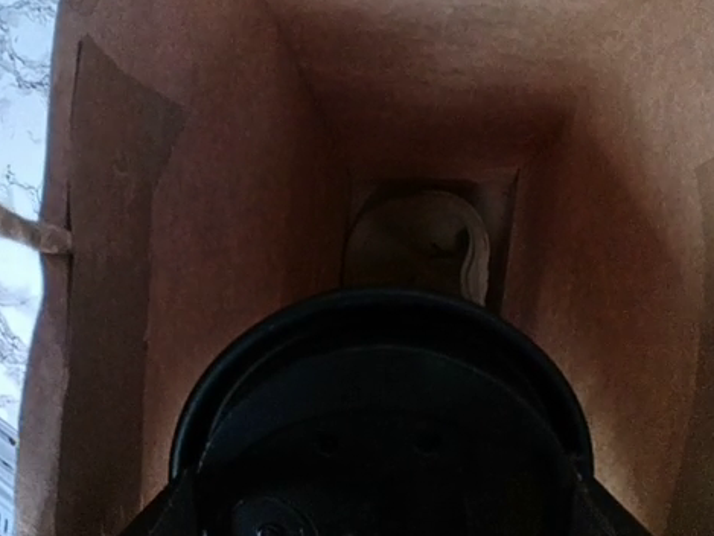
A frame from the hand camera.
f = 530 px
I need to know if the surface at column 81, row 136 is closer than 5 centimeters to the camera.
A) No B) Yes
A
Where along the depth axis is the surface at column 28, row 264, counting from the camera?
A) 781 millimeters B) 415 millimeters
B
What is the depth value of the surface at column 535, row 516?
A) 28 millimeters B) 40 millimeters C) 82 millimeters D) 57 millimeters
C
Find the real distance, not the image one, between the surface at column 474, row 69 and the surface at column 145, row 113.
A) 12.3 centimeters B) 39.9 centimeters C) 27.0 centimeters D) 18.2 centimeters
A
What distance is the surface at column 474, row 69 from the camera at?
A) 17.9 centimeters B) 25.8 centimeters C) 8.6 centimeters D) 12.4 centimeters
A
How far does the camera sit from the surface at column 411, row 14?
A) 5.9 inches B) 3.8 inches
A
